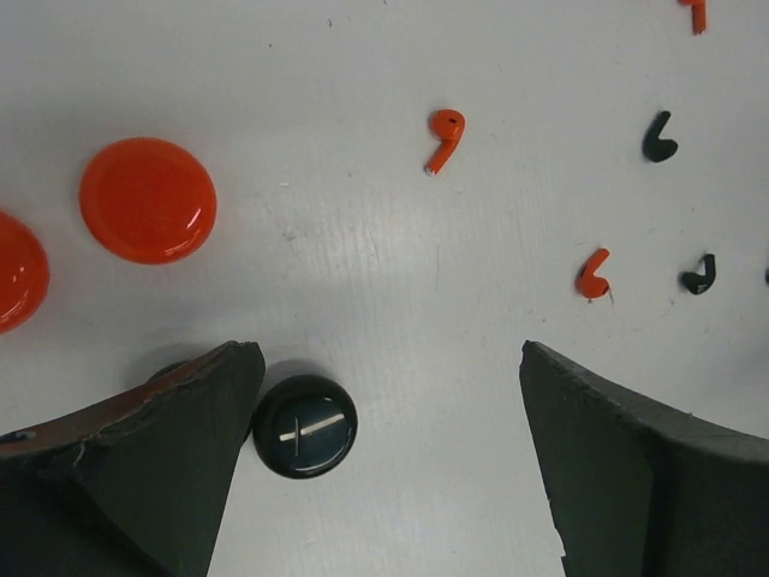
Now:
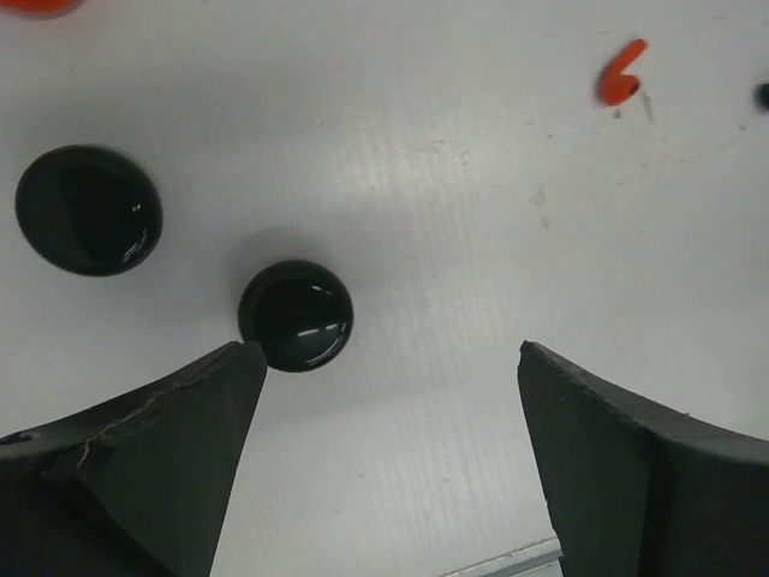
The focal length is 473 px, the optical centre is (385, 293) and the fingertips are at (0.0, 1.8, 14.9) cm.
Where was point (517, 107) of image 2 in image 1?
[520, 301]
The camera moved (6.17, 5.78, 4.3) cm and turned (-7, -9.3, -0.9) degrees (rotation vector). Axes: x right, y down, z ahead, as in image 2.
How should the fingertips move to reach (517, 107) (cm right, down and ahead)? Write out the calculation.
In image 1: (520, 301)
Lens distortion: small
With the camera's turn undone = (520, 301) rotated by (7, 9.3, 0.9) degrees = (609, 244)
Disparity in y = 244 - 107 = 137 px
Pixels from centre = 244 - 293 = -49 px
Depth = (focal length × move down - pixels from centre × move ahead) / disparity = (473 × 5.78 - (-49) × 4.3) / 137 = (2733.94 - (-210.7)) / 137 = 2944.64 / 137 = 21.5 cm
Right of the camera = (x - centre x) × depth / focal length = (517 - 385) × 21.5 / 473 = 6.0 cm
Down from the camera = (y - centre y) × depth / focal length = (107 - 293) × 21.5 / 473 = -8.5 cm
From the fingertips = (right, down, depth) - fingertips = (6.0, -8.5, 21.5) - (0.0, 1.8, 14.9) = (6.0, -10.3, 6.6) cm
Would the fingertips close on that exact spot? no
